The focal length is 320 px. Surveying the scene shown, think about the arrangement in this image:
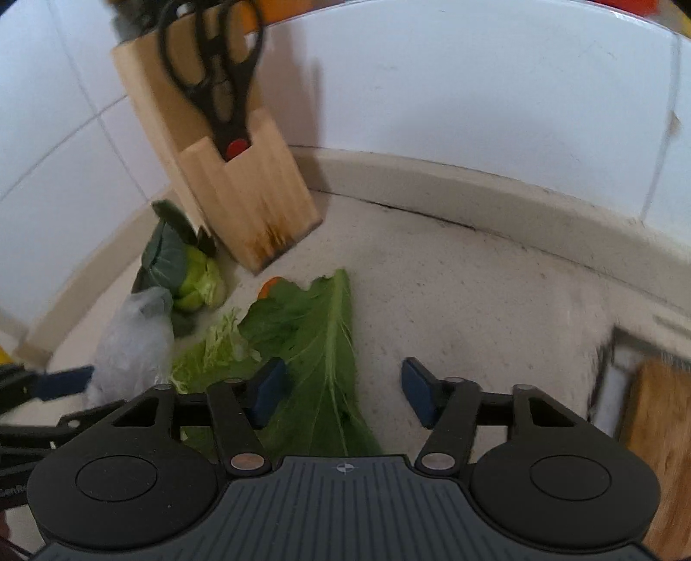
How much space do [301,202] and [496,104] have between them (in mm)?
163

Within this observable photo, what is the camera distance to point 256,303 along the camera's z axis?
0.648ft

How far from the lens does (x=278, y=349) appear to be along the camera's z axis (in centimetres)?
18.4

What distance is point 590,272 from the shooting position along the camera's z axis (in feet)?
0.567

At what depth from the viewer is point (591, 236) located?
16.1 cm

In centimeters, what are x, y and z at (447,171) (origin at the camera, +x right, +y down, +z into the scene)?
(7.4, -8.6, 21.0)

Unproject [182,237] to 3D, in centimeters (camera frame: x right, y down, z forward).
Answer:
(-12.2, -4.3, 22.0)

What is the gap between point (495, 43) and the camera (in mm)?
127

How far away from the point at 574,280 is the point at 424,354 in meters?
0.115

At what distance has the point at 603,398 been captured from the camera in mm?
120

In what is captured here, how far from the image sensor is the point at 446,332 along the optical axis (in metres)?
0.177

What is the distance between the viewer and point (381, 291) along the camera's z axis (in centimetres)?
20.8

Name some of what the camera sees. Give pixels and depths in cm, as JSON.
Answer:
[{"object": "big leaf", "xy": [320, 345], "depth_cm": 16.9}]

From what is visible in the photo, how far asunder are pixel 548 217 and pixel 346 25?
0.192m

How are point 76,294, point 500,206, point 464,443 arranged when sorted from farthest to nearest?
1. point 76,294
2. point 500,206
3. point 464,443

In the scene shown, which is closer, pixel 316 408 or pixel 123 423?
pixel 123 423

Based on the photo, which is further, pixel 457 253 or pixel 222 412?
pixel 457 253

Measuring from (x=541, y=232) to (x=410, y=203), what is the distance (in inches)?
4.14
